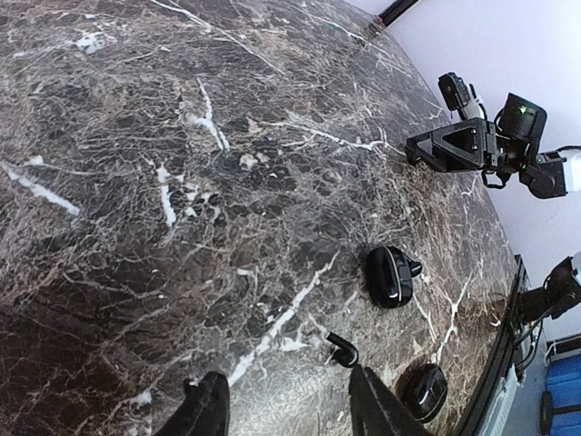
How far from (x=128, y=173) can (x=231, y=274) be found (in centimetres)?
8.6

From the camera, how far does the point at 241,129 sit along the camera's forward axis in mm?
232

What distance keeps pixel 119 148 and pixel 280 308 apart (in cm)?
14.2

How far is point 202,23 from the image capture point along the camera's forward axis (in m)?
0.26

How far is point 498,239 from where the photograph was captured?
1.763 feet

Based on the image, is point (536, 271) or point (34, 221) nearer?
point (34, 221)

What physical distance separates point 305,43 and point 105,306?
36.7cm

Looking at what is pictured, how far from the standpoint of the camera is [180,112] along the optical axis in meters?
0.20

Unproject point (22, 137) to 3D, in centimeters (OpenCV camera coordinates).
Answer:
(-15.1, -4.7, 13.1)

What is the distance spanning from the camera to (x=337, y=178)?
27.8 cm

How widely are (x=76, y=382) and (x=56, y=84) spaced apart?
179 mm

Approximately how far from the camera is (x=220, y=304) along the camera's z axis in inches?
6.73

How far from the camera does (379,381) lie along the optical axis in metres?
0.08

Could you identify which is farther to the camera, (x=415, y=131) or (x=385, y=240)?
(x=415, y=131)

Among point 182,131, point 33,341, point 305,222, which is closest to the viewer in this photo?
point 33,341

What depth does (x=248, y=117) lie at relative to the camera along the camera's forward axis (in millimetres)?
241

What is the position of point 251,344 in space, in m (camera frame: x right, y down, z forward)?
(-0.018, 0.073, 0.172)
